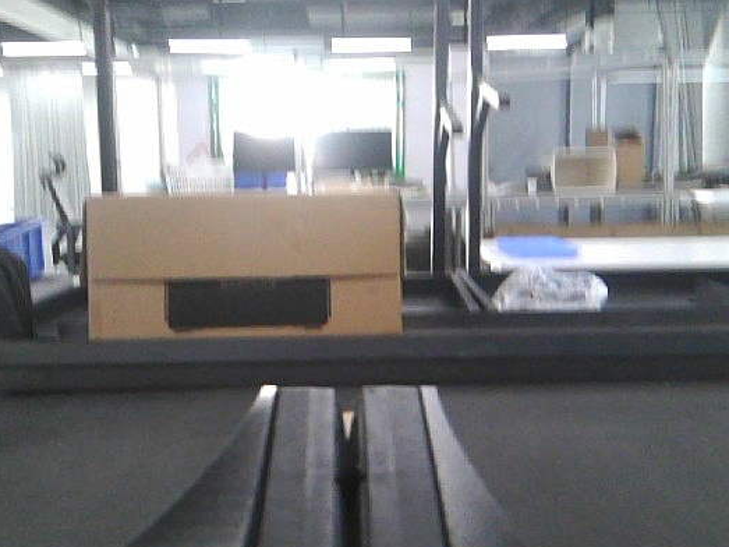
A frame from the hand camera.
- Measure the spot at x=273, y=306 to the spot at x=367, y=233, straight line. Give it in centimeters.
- ~18.1 cm
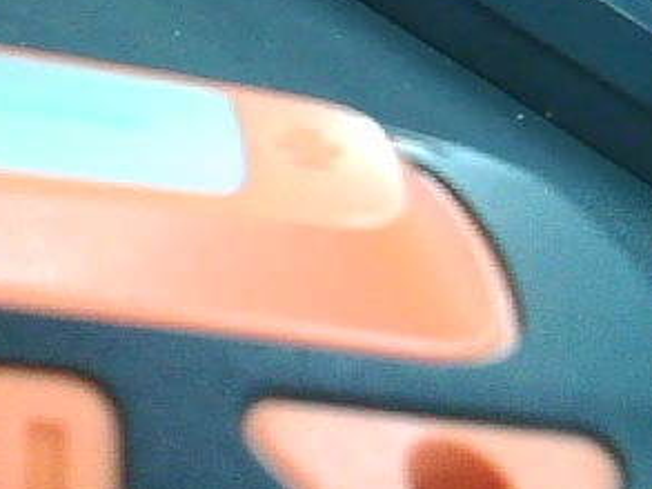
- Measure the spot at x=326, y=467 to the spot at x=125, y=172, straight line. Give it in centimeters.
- ~2.7 cm
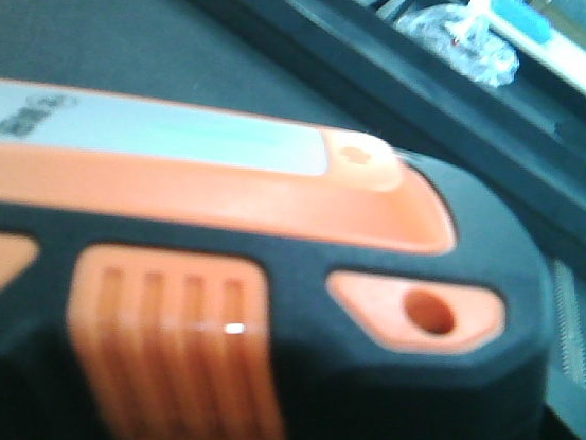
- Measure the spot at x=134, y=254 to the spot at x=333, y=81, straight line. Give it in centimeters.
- ~62.9 cm
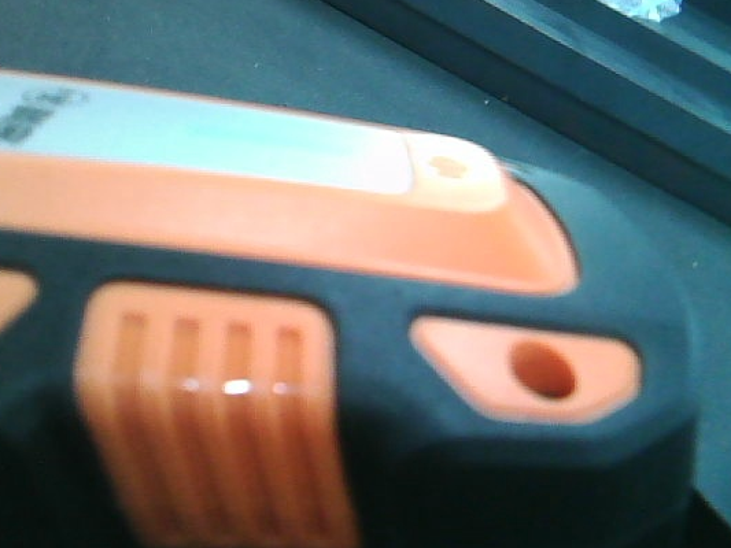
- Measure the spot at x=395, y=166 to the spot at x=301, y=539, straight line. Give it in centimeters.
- ~4.2 cm
